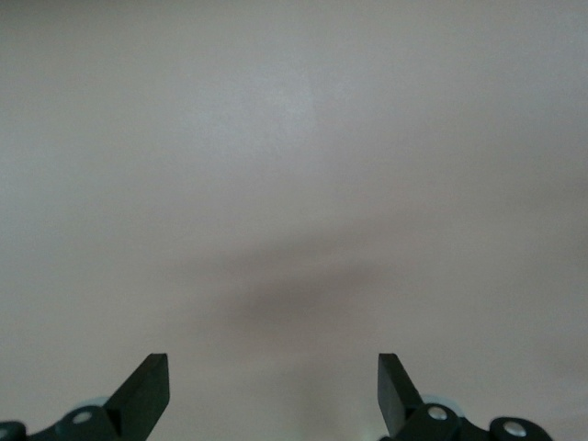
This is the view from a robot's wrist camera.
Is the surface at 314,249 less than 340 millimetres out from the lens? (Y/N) N
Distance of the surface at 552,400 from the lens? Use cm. 65.9 centimetres
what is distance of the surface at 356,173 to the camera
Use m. 0.575 metres
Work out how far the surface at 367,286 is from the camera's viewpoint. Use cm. 61.0 centimetres
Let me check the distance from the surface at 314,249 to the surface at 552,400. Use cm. 53.5 centimetres
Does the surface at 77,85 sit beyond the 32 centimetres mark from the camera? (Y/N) Y
